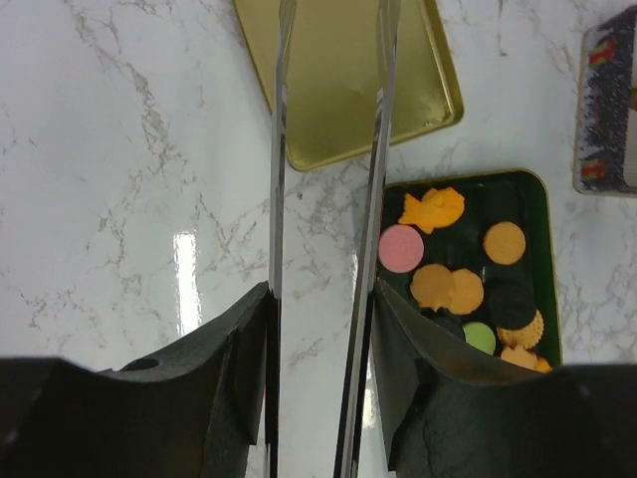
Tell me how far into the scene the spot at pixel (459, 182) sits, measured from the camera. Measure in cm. I'd estimate 36.3 centimeters.
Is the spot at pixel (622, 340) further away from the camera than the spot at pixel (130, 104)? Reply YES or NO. YES
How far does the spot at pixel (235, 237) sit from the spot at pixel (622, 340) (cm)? roughly 42.6 centimeters
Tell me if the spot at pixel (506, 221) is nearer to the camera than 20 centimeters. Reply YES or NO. NO
